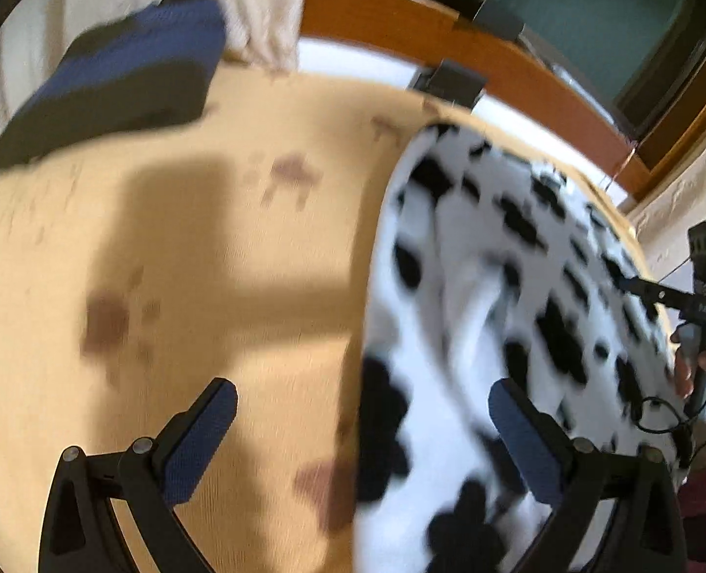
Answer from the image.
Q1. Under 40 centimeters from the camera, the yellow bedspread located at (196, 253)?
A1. Yes.

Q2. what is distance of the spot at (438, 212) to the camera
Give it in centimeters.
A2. ~23.3 centimeters.

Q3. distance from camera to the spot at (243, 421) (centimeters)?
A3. ~13.9 centimeters.

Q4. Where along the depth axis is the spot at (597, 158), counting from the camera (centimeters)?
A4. ~54.6 centimeters.

